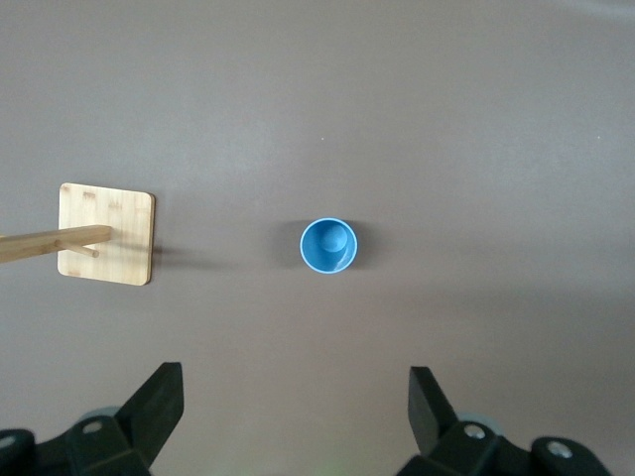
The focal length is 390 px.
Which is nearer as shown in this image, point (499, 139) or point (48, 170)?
point (499, 139)

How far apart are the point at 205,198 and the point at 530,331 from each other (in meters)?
0.587

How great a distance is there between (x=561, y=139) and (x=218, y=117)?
0.546 meters

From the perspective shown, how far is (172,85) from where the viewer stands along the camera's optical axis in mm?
623

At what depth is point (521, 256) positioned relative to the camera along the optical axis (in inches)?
24.60

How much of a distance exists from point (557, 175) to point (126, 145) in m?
0.704

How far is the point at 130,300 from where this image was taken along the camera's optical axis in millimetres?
673

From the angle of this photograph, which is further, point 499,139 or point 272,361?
point 272,361

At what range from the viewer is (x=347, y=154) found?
2.037 ft

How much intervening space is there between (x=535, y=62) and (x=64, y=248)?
74.4cm

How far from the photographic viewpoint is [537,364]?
64.5 cm

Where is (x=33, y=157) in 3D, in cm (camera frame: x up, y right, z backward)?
(14.6, -49.1, -65.1)

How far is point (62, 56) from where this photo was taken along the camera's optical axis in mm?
628

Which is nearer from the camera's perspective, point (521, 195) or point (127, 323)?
point (521, 195)

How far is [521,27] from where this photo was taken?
1.913 feet

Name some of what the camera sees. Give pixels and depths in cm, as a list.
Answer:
- small light-blue tapered plastic cup [328, 246]: 63.5 cm
- brown table covering [476, 119]: 60.3 cm
- wooden rod [50, 242]: 50.6 cm

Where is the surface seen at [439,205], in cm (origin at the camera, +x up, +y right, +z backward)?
(5.9, 19.2, -62.3)

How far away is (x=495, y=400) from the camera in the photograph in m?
0.656
